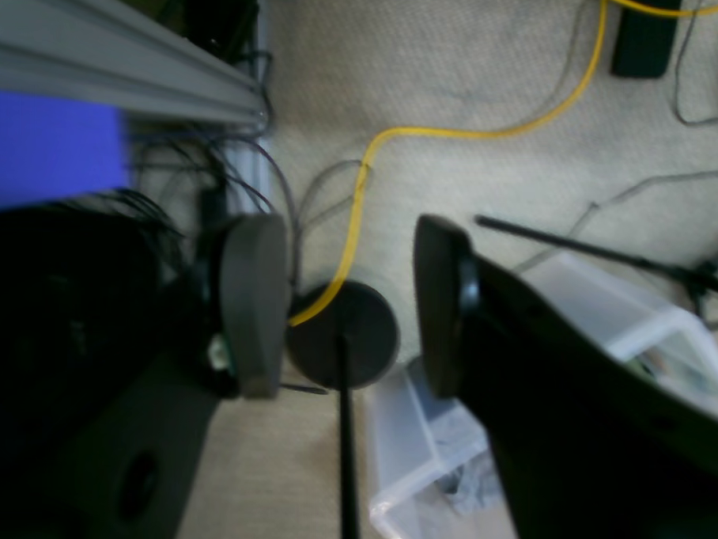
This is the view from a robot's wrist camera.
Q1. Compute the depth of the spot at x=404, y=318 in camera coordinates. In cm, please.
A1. 85.0

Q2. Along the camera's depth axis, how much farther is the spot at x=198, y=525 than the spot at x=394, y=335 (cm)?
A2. 15.1

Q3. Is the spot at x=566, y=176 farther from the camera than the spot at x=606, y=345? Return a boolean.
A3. True

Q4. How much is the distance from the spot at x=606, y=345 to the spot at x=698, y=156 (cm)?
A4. 47.7

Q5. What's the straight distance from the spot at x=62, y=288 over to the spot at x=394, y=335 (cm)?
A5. 55.1

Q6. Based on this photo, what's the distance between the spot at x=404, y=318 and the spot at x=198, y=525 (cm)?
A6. 69.8

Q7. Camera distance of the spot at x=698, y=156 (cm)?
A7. 78.1

